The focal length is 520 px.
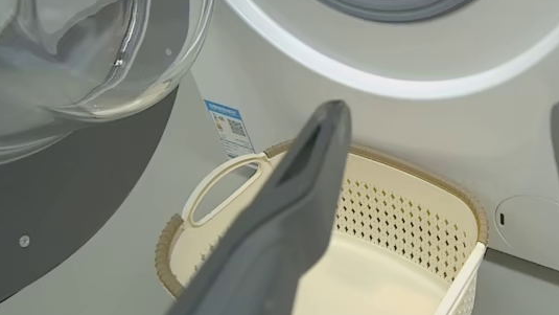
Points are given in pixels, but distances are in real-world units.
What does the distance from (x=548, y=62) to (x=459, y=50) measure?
8.7cm

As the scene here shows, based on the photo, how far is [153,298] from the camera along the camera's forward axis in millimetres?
656

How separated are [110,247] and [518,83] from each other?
565 millimetres

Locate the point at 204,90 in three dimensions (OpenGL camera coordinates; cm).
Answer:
(-9.1, 8.5, -68.1)

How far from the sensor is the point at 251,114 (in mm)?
648

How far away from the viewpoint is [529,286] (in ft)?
1.719

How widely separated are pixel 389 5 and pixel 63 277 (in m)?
0.522

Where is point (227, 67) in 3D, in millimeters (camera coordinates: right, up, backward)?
(-59, 105, -621)

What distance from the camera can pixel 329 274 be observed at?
0.605 m

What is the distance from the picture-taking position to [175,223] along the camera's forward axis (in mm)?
525

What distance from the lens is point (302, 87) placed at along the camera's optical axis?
1.826 feet

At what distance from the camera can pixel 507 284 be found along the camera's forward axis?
0.535 metres

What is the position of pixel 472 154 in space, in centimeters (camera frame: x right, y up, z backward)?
(18.1, 0.1, -46.7)

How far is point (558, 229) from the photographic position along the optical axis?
46.3cm

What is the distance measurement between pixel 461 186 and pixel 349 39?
188 millimetres

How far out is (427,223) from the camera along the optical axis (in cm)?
52.5
